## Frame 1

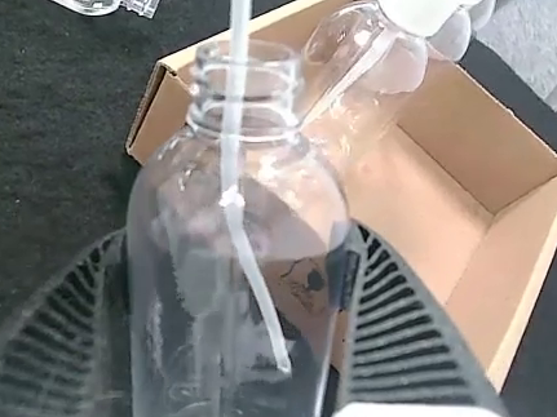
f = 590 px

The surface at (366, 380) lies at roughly 9.6 centimetres from the camera.
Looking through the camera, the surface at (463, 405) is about 8.8 centimetres away.
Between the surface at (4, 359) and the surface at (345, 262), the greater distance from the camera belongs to the surface at (345, 262).
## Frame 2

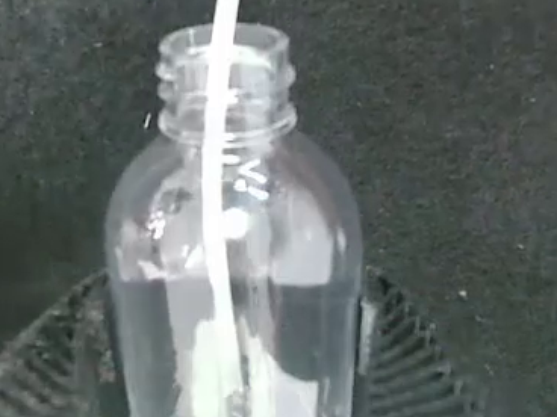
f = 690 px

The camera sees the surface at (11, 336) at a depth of 16.2 centimetres.
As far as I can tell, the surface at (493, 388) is 16.6 centimetres from the camera.
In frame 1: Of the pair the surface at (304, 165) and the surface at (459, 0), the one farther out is the surface at (459, 0).
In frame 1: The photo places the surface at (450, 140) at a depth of 31.2 centimetres.
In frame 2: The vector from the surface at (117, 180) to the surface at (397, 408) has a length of 8.5 centimetres.
